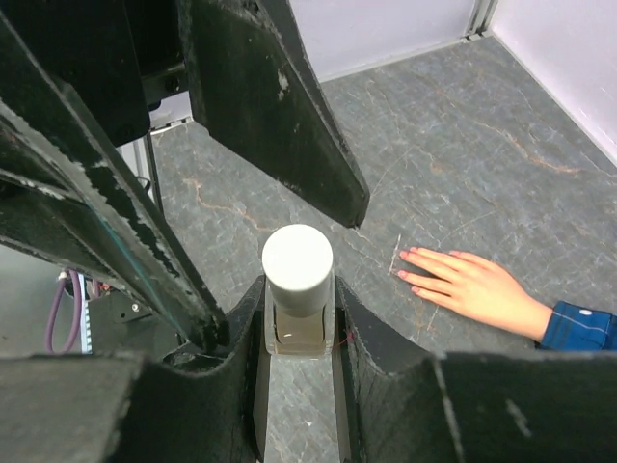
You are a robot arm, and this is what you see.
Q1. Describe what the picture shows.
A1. A dark robot gripper holds a small clear bottle with a white cap above a grey marbled surface, where a hand with a blue plaid cuff rests flat.

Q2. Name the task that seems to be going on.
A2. Gripping a small bottle

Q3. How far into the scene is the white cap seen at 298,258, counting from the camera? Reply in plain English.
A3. Estimated at 8.3 cm.

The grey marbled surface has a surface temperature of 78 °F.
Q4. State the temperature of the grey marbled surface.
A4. 78 °F

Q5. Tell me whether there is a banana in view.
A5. No, there is no banana in view.

